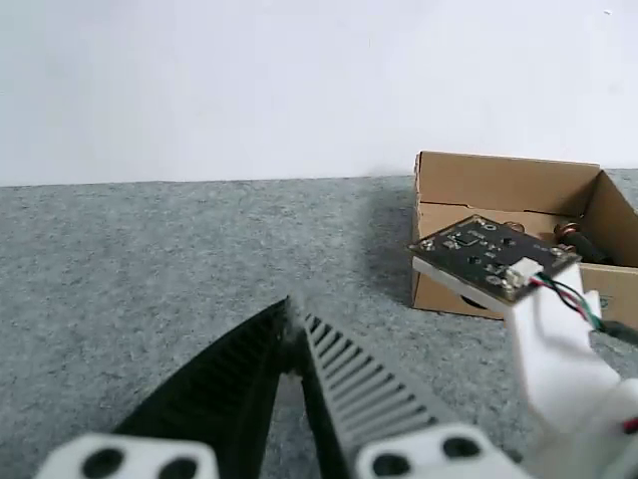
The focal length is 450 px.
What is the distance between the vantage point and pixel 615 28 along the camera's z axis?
420 mm

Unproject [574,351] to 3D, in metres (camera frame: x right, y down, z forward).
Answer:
(0.077, 0.034, 0.136)

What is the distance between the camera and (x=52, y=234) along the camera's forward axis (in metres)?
0.379

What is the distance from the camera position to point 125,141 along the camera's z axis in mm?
437

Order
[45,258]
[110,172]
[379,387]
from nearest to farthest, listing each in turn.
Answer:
[379,387], [45,258], [110,172]

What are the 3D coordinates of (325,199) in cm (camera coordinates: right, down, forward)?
(0.6, -3.9, 43.4)

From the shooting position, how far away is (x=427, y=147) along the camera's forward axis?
46.7 centimetres

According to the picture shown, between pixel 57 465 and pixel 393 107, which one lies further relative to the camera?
pixel 393 107

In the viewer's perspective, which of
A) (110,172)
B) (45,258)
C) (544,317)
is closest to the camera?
(544,317)

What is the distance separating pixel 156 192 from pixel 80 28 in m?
0.150

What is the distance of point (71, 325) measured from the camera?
0.294 metres

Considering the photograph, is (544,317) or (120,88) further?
(120,88)

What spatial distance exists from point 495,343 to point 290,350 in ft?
0.692

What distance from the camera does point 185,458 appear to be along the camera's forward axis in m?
0.070

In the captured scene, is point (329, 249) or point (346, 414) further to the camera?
point (329, 249)

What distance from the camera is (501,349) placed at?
28.2 cm

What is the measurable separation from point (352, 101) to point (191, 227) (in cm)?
19.3

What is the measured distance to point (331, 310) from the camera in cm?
30.9

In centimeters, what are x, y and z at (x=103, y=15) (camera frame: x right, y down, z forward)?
(-17.9, -18.6, 37.8)

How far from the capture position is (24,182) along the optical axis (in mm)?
450

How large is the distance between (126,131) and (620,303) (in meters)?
0.423

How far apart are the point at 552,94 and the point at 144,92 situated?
1.284 feet

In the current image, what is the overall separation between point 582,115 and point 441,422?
483mm
